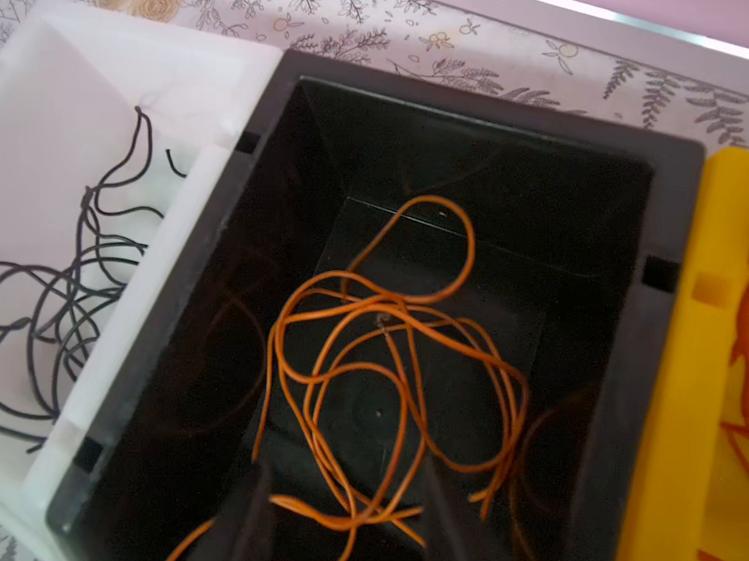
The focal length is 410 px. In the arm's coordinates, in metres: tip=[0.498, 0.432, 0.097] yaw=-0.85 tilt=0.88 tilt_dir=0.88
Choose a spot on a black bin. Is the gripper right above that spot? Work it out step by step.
Black bin: at (575, 193)
Where the gripper would land: (377, 462)
Offset right in the picture: about 0.066 m
Offset up in the picture: about 0.069 m
Picture right, in the arm's axes = (cos(yaw), sin(yaw)) = (cos(-0.85), sin(-0.85)) = (0.660, -0.751)
Picture up, in the arm's axes = (-sin(yaw), cos(yaw)) = (0.751, 0.660)
Move = offset right * picture right + offset up * picture up = 0.066 * (0.660, -0.751) + 0.069 * (0.751, 0.660) = (0.095, -0.004) m
Goal = tip + move = (0.498, 0.432) + (0.095, -0.004) = (0.593, 0.428) m
Distance to move = sqrt(0.095^2 + (-0.004)^2) = 0.095 m
Lined up (within 0.02 m)? 0.095 >= 0.02, so no
